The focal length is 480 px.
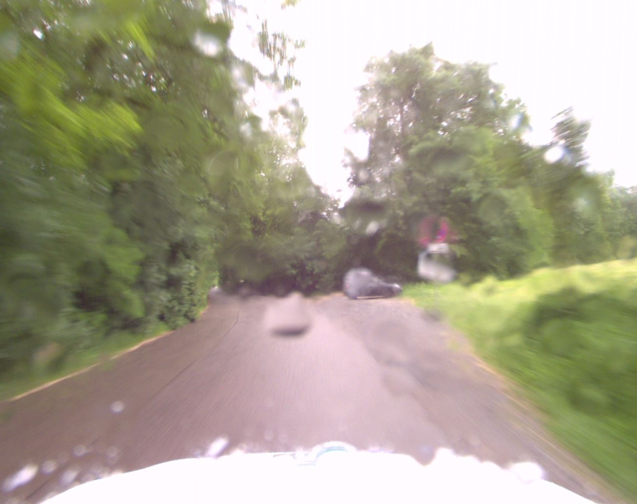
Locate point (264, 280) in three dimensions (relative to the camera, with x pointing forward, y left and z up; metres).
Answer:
(54.15, 6.21, -3.21)

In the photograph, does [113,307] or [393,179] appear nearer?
[113,307]

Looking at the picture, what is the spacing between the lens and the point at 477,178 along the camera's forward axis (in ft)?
126

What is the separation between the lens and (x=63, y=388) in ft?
24.8

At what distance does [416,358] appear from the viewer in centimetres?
846

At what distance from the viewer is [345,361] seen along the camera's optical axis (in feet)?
26.9

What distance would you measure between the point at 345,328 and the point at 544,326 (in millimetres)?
5684

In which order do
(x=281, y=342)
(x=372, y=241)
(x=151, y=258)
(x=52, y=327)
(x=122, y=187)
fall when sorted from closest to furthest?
(x=52, y=327)
(x=281, y=342)
(x=151, y=258)
(x=122, y=187)
(x=372, y=241)

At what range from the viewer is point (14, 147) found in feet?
21.1

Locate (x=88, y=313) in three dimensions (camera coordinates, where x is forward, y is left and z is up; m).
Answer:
(11.85, 5.85, -1.53)

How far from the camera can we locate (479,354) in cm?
871

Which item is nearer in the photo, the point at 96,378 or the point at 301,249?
the point at 96,378

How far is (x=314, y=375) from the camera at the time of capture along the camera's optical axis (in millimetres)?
7250

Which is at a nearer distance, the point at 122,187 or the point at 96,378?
the point at 96,378

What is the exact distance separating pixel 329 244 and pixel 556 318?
31.1m

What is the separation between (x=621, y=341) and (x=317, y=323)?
1100cm

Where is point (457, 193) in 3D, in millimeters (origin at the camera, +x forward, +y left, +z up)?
(35950, -10304, 4248)

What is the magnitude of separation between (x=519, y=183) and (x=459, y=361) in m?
3.77

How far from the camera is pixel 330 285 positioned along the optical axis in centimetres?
4198

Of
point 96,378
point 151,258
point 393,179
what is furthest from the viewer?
point 393,179

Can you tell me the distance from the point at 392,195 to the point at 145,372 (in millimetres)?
30546

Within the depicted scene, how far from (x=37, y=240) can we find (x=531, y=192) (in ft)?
28.5

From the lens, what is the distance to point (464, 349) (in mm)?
9338
